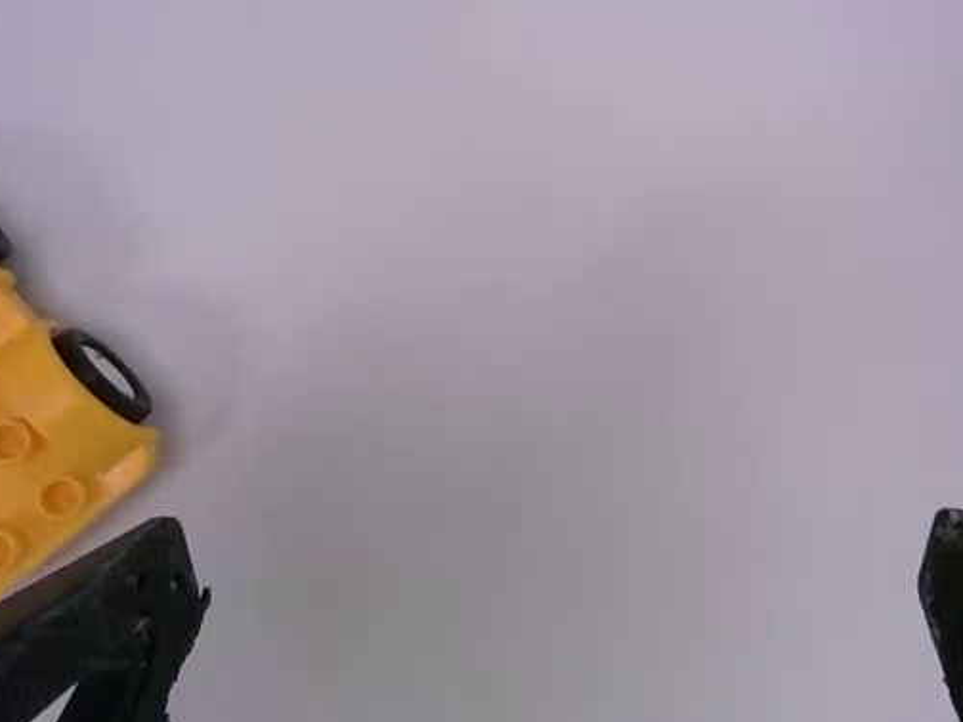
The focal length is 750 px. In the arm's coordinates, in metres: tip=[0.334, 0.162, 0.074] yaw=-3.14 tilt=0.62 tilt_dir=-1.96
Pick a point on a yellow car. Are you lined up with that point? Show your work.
Yellow car: at (44, 440)
Spot straight below the gripper: (451, 459)
Offset right in the picture ≈ -0.089 m
Offset up in the picture ≈ 0.010 m
Picture right, in the arm's axes = (cos(yaw), sin(yaw)) = (cos(-3.14), sin(-3.14)) = (-1.000, -0.002)
Picture up, in the arm's axes = (-sin(yaw), cos(yaw)) = (0.002, -1.000)
Move = offset right × picture right + offset up × picture up = -0.089 × (-1.000, -0.002) + 0.010 × (0.002, -1.000) = (0.089, -0.010) m
Target = tip + move = (0.334, 0.162) + (0.089, -0.010) = (0.423, 0.152) m
Distance to move = √(0.089² + (-0.010)²) = 0.090 m
Lined up (within 0.02 m)? 0.090 ≥ 0.02, so no
